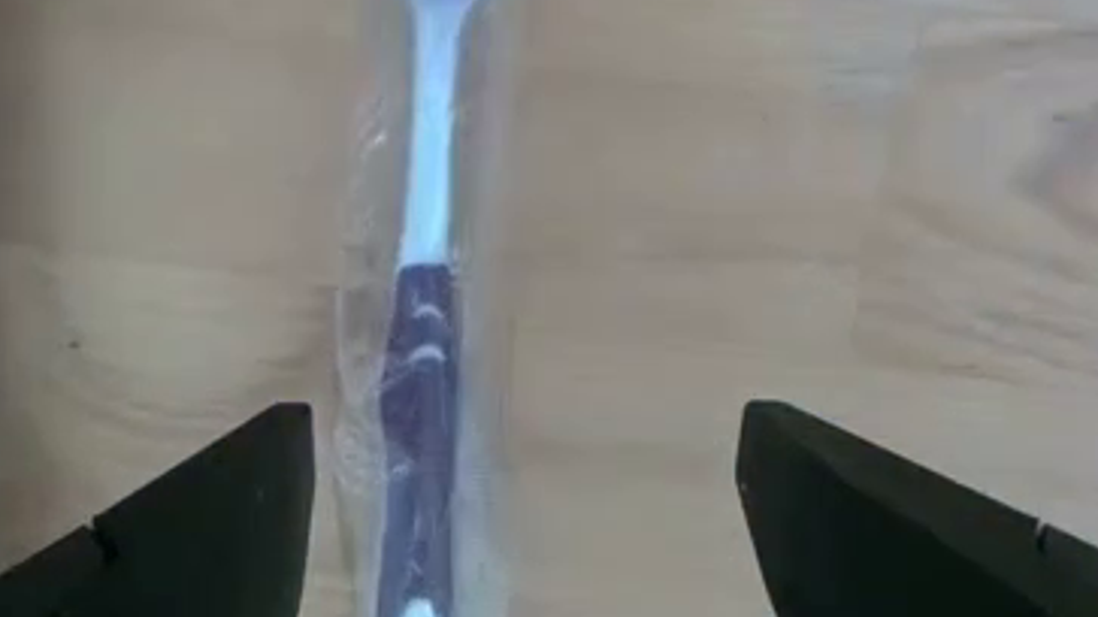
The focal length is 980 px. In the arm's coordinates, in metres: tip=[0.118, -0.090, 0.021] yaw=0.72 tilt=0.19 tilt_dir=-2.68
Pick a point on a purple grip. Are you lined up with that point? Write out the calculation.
Purple grip: pixel (418, 285)
Going straight down, the gripper lands at: (548, 322)
Error right in the image ≈ -0.019 m
Error up in the image ≈ 0.004 m
Image right, in the arm's axes = (cos(yaw), sin(yaw)) = (cos(0.72), sin(0.72)) = (0.752, 0.659)
Image up, in the arm's axes = (-sin(yaw), cos(yaw)) = (-0.659, 0.752)
Move = error right × image right + error up × image up = -0.019 × (0.752, 0.659) + 0.004 × (-0.659, 0.752) = (-0.017, -0.010) m
Target = tip + move = (0.118, -0.090) + (-0.017, -0.010) = (0.101, -0.100) m
Distance to move = √((-0.017)² + (-0.010)²) = 0.01972 m
Lined up (within 0.02 m)? 0.01972 < 0.02, so yes
